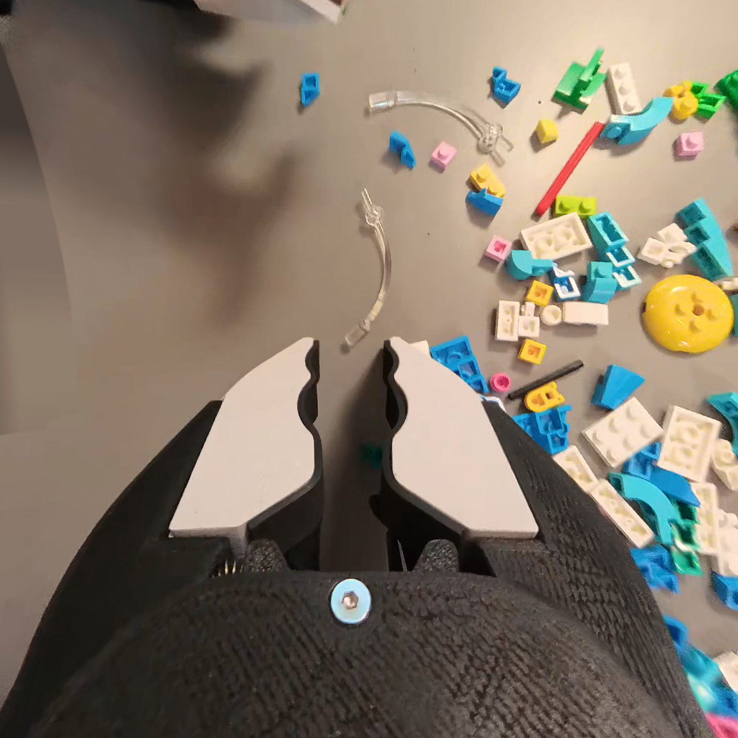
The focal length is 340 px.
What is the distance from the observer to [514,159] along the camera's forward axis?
0.508 ft

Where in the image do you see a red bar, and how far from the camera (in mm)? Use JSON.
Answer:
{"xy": [568, 171], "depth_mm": 148}

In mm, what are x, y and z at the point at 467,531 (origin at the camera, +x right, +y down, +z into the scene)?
(18, 29, 64)

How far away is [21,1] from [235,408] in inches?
10.75

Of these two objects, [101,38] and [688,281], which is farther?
[101,38]

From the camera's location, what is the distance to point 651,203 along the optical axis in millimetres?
151

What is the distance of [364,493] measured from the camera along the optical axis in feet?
0.47

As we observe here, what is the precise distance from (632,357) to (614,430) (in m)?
0.03

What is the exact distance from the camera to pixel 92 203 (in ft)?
0.53

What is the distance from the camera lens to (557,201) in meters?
0.15

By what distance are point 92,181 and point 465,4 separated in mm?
200

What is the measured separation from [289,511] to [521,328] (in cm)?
11.8

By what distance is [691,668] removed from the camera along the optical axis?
12.6cm

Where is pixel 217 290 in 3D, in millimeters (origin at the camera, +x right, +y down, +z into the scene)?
(-70, -36, 154)

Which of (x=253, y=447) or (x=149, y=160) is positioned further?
(x=149, y=160)

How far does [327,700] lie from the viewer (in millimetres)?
41

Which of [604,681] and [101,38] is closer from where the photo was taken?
[604,681]

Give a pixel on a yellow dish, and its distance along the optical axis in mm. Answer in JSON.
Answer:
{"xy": [688, 313], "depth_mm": 138}

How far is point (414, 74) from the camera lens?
16.1cm
